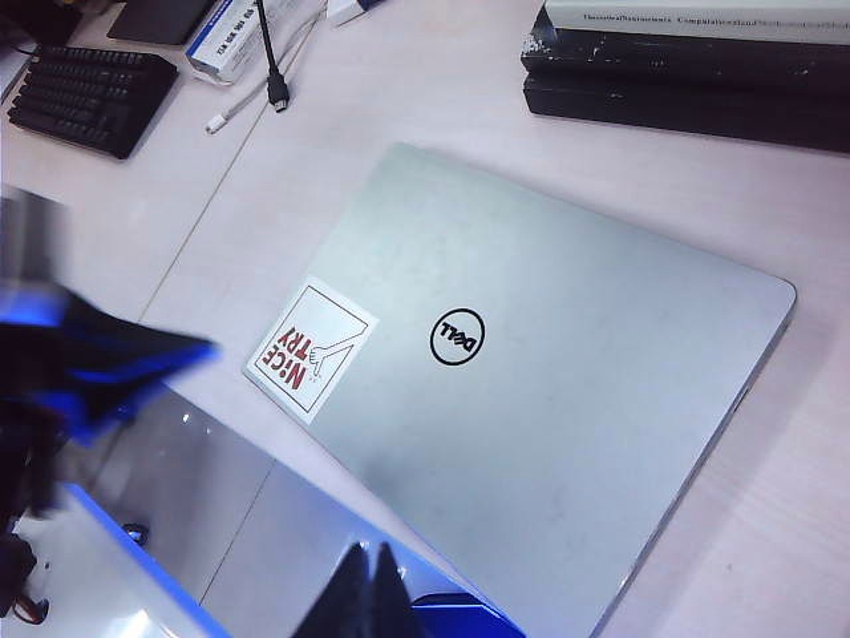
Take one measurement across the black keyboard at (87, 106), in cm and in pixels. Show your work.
Physical size ≈ 13.3 cm
Endpoints: (76, 143), (106, 50)
Apparent size = sqrt((106 - 76)^2 + (143 - 50)^2) = 98 px
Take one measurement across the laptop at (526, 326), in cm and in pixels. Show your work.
Physical size ≈ 22.8 cm
Endpoints: (407, 522), (596, 214)
Apparent size = sqrt((596 - 407)^2 + (522 - 214)^2) = 361 px
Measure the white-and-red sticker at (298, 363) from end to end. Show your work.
Physical size ≈ 9.5 cm
Endpoints: (273, 399), (344, 298)
Apparent size = sqrt((344 - 273)^2 + (399 - 298)^2) = 123 px
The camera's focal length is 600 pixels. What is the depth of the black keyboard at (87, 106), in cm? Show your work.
Depth = focal length * physical size / apparent size = 600 * 13.3 / 98 = 81.4 cm
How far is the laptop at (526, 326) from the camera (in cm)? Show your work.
Depth = focal length * physical size / apparent size = 600 * 22.8 / 361 = 37.9 cm
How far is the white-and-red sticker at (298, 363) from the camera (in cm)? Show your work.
Depth = focal length * physical size / apparent size = 600 * 9.5 / 123 = 46.3 cm
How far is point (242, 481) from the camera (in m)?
1.507
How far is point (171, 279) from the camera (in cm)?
61.2
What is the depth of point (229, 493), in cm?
151.2
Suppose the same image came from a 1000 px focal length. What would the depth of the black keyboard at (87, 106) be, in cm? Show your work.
Depth = focal length * physical size / apparent size = 1000 * 13.3 / 98 = 135.7 cm
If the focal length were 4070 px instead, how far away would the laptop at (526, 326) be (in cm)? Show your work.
Depth = focal length * physical size / apparent size = 4070 * 22.8 / 361 = 257.1 cm
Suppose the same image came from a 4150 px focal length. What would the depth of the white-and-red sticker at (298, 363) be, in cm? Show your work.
Depth = focal length * physical size / apparent size = 4150 * 9.5 / 123 = 320.5 cm
